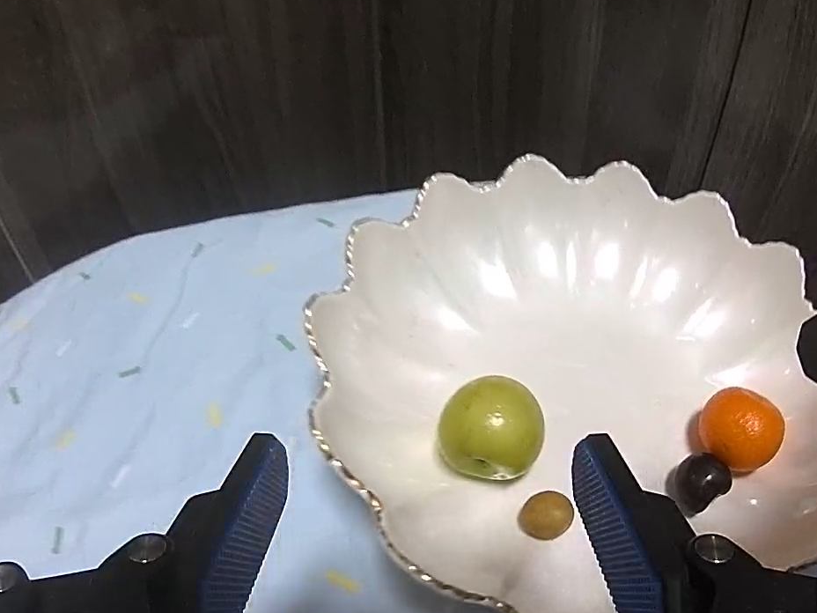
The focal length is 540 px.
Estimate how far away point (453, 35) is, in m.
0.498
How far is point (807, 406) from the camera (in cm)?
23.2
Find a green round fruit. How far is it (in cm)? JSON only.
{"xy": [490, 426], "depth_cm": 22.3}
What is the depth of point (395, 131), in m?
0.645
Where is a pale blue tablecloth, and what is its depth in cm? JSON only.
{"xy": [101, 373], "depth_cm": 29.2}
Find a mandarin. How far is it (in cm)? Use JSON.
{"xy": [740, 426], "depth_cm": 22.2}
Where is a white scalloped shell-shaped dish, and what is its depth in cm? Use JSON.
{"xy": [576, 269], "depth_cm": 33.5}
